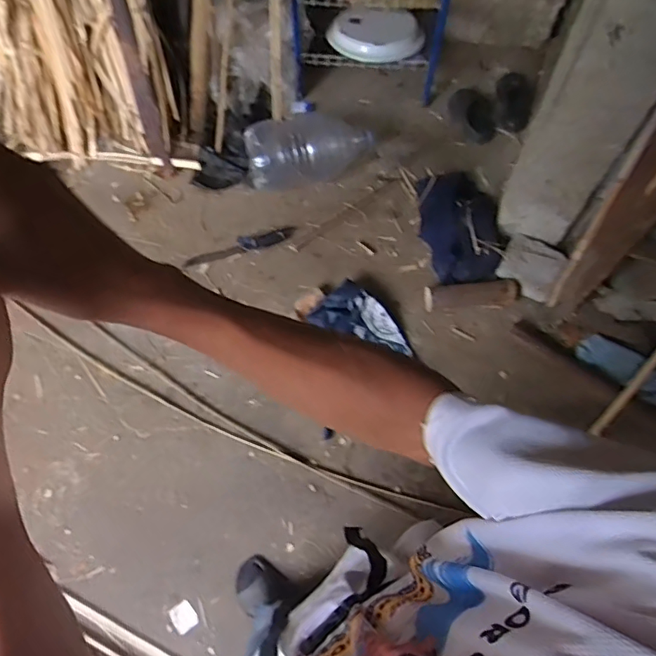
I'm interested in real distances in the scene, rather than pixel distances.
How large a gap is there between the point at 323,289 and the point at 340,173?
19.21 inches

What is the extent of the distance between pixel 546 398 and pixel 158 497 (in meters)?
1.191

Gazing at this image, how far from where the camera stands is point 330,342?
0.348 meters

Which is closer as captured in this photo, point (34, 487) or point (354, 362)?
point (354, 362)

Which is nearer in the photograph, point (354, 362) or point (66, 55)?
point (354, 362)

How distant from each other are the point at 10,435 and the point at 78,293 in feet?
5.036

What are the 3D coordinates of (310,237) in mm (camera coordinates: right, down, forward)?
(-65, -331, 1832)

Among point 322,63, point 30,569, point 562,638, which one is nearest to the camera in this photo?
point 562,638

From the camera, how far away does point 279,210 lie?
6.237 feet

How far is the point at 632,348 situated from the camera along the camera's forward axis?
4.989 ft

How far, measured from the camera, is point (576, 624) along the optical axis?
0.227 metres

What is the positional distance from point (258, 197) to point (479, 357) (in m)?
0.979

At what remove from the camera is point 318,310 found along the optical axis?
1.644 metres

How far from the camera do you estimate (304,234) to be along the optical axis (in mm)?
1844

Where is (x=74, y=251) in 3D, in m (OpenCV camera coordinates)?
(-0.137, -0.041, 0.272)

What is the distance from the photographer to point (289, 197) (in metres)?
1.896

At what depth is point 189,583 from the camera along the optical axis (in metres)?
1.354

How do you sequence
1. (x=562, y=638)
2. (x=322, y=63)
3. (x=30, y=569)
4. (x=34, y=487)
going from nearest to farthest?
(x=562, y=638), (x=30, y=569), (x=34, y=487), (x=322, y=63)

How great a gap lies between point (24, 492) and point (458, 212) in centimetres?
159.7

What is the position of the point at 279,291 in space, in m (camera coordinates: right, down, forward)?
(-0.164, -0.124, 1.722)

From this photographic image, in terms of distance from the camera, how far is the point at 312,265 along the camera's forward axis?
69.65 inches

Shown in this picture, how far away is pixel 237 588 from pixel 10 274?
128.9cm

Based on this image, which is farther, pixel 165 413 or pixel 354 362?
pixel 165 413
